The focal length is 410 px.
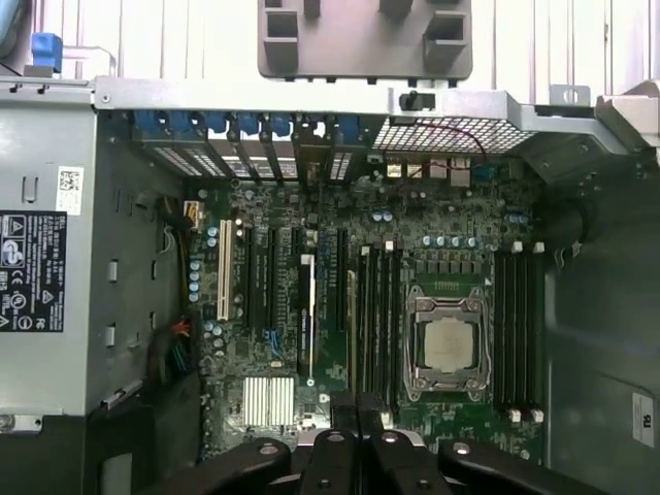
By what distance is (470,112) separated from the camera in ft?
0.729

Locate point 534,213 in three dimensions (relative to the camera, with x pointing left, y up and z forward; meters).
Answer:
(-0.191, 0.037, 0.376)

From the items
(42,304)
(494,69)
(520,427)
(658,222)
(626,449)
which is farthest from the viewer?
(494,69)

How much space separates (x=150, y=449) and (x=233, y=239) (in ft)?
0.578

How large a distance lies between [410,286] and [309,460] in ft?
0.916

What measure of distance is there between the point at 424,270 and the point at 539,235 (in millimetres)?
114

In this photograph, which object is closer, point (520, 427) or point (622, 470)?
point (622, 470)

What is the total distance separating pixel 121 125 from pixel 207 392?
0.757 feet

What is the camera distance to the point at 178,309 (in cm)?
35.4

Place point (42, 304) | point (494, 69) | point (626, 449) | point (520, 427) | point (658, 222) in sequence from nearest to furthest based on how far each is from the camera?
point (42, 304) < point (658, 222) < point (626, 449) < point (520, 427) < point (494, 69)

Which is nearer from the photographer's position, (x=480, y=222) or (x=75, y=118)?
(x=75, y=118)

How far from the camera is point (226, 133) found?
0.259m

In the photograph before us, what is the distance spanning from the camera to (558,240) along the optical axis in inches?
14.02

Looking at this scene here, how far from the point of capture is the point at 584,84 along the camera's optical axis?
40.2 cm

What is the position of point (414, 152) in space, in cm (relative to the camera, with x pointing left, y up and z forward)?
(-7.1, 8.4, 33.6)

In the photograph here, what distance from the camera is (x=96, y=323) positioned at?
0.735 ft

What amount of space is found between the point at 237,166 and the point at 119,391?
180 mm

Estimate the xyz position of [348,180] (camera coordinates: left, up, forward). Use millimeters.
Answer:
(-18, 65, 365)

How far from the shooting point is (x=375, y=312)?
36.5 centimetres

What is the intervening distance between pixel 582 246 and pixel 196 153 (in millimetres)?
304

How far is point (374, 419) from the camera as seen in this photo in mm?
135

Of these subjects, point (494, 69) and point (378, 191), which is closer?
point (378, 191)

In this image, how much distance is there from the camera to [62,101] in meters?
0.214
